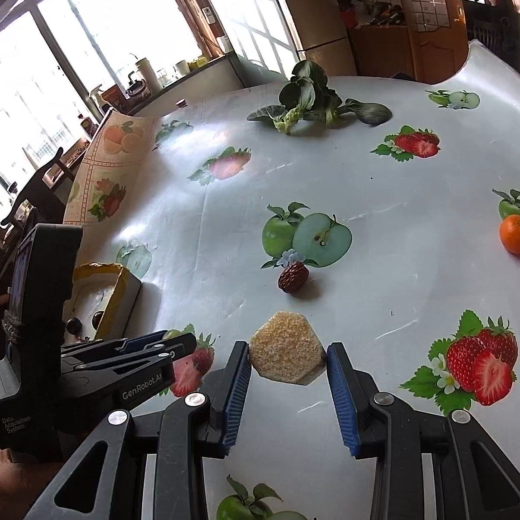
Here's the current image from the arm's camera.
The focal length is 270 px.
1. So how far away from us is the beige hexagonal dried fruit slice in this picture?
11.7 centimetres
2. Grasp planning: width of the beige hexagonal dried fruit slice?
3.3 centimetres
